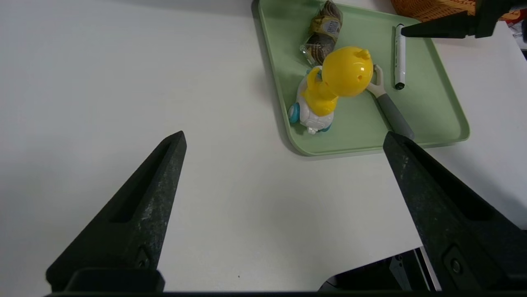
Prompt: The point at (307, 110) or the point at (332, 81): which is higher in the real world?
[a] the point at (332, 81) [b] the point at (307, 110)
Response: [a]

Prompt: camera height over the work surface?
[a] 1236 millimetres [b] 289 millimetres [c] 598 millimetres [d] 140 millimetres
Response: [b]

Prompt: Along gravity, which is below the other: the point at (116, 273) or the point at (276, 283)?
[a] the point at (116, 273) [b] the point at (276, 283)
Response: [b]

